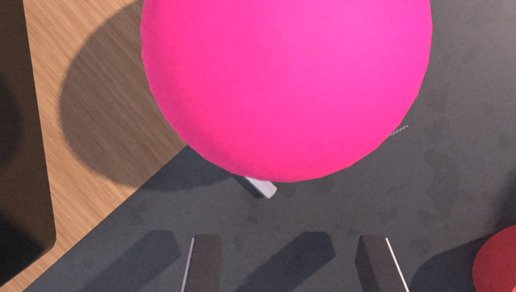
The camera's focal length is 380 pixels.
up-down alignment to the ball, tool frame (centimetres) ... 6.8 up
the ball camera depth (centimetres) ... 6.3
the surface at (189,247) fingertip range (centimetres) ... 4.5
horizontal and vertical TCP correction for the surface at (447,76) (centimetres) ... 5.1 to the right, 4.7 up
